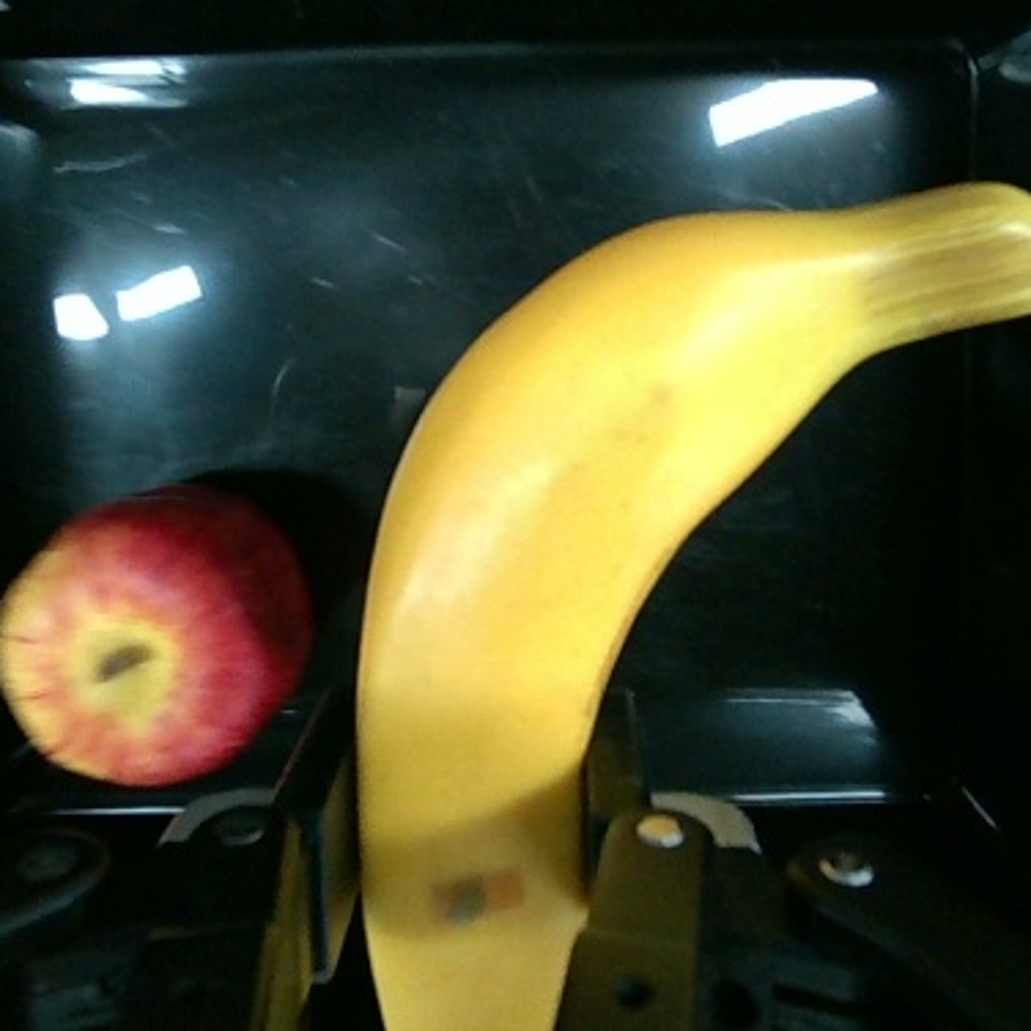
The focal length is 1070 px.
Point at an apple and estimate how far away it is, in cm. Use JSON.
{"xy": [154, 637], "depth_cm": 24.0}
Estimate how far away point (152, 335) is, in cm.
29.6
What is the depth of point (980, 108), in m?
0.285
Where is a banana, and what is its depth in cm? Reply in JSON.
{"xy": [590, 511], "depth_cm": 12.8}
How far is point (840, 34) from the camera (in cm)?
27.9
